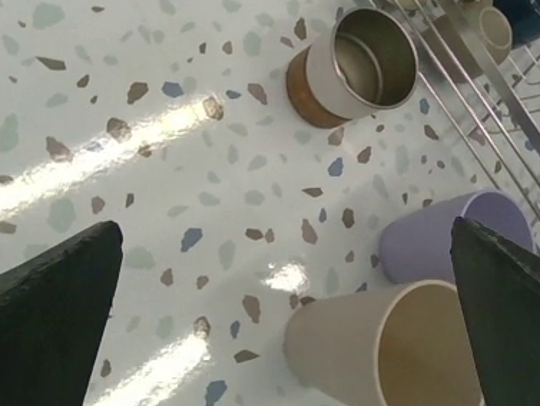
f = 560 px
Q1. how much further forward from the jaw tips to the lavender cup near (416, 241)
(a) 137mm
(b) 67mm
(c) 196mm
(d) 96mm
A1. a

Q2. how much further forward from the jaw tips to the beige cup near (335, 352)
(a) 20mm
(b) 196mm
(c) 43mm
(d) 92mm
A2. c

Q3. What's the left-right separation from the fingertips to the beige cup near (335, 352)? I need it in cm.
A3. Right 1.9cm.

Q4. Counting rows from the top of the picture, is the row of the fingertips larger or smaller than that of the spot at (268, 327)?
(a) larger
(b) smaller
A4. b

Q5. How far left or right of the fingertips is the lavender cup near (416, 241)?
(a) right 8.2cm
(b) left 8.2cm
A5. a

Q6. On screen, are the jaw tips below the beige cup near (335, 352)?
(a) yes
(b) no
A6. b

